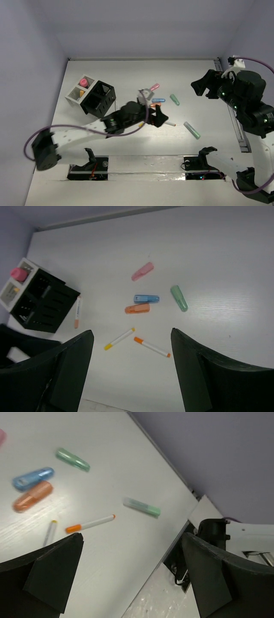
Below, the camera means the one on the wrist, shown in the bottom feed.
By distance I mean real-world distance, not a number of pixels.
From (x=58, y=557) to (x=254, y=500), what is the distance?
2.317 ft

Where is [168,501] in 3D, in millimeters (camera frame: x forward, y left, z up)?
(560, -100, 53)

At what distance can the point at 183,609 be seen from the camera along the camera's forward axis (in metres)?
0.435

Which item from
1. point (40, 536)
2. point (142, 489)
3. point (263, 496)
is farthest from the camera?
point (263, 496)

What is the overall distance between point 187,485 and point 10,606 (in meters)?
0.698

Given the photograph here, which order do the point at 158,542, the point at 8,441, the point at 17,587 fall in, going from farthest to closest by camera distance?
the point at 158,542 > the point at 8,441 > the point at 17,587

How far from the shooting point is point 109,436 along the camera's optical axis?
52.7 cm

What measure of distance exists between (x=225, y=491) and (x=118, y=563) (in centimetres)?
51.5

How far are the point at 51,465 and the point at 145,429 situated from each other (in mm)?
453

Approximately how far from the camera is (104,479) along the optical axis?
1.495 ft

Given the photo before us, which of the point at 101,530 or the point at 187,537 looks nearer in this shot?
the point at 187,537

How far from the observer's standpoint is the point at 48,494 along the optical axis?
35.9 cm

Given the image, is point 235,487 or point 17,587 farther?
point 235,487

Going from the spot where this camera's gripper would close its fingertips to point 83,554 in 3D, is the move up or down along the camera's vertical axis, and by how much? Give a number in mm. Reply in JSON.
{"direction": "down", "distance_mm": 63}

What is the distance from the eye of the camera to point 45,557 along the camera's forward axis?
0.092 meters

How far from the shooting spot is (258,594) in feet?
0.188

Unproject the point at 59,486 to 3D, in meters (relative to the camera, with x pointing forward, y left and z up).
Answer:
(0.380, 0.179, 0.071)

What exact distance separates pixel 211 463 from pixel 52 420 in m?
0.540

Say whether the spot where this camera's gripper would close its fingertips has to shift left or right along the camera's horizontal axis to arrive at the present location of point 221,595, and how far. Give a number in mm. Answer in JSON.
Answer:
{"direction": "right", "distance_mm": 47}

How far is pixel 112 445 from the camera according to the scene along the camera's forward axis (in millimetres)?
520

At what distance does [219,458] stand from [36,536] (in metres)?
0.620

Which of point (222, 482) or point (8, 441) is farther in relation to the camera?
point (222, 482)

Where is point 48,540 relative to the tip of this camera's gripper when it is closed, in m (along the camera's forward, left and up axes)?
(0.171, 0.168, -0.028)

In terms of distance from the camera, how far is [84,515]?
0.386 meters

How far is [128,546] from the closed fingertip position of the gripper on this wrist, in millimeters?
274

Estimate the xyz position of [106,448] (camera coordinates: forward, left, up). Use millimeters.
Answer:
(500, 95, 206)

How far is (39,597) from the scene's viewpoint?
87 millimetres
